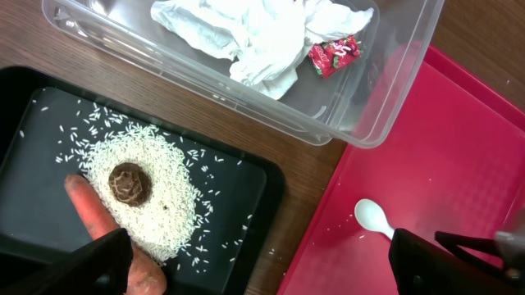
what depth is the carrot at (146,279) at
Roughly is fine. Use a full sentence. Answer: In this image, the depth of the carrot at (146,279) is roughly 25 centimetres.
How far would I have to move to get from the white spoon at (371,216) to the carrot at (146,279) in a straight line? Roughly is fine. Use a full sentence. Answer: Taking depth into account, the white spoon at (371,216) and the carrot at (146,279) are 26 centimetres apart.
Please check if the white spoon at (371,216)'s width goes beyond 2 centimetres. Answer: yep
